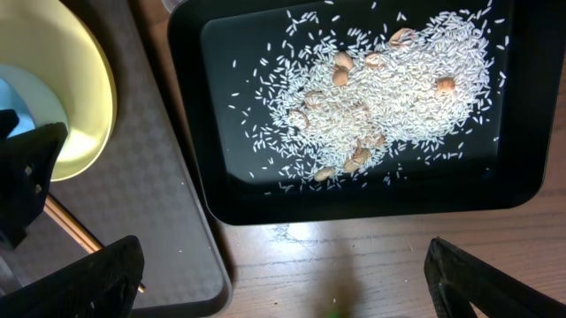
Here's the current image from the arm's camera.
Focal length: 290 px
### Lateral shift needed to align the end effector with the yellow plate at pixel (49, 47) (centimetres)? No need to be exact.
21 to the left

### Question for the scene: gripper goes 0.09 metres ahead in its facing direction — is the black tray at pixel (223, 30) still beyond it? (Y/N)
Y

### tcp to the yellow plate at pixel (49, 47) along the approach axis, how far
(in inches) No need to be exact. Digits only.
8

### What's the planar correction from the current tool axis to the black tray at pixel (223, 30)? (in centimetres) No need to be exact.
5 to the left / 7 up

